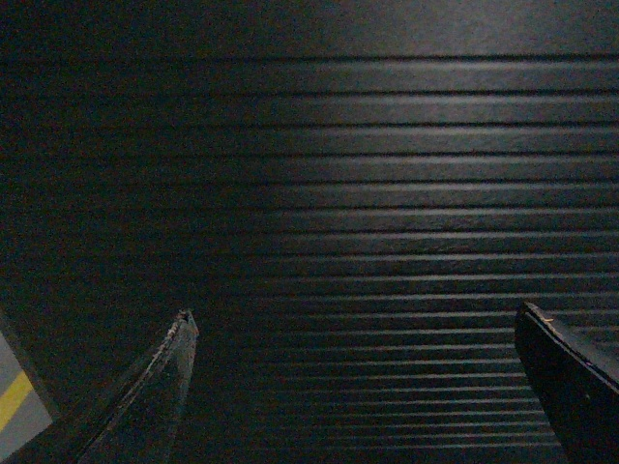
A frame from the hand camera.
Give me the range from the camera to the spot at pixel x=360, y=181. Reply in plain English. The camera is separated from the spot at pixel x=360, y=181 by 289 millimetres.
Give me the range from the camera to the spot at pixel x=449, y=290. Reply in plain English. The camera is separated from the spot at pixel x=449, y=290 by 342 millimetres.
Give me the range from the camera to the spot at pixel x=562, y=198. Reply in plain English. The camera is separated from the spot at pixel x=562, y=198 by 301 millimetres.
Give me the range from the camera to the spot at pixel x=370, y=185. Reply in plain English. The camera is separated from the spot at pixel x=370, y=185 by 291 millimetres.
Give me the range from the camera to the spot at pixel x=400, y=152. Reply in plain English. The camera is separated from the spot at pixel x=400, y=152 by 281 millimetres.
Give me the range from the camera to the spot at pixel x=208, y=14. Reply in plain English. The camera is separated from the spot at pixel x=208, y=14 by 230 millimetres.
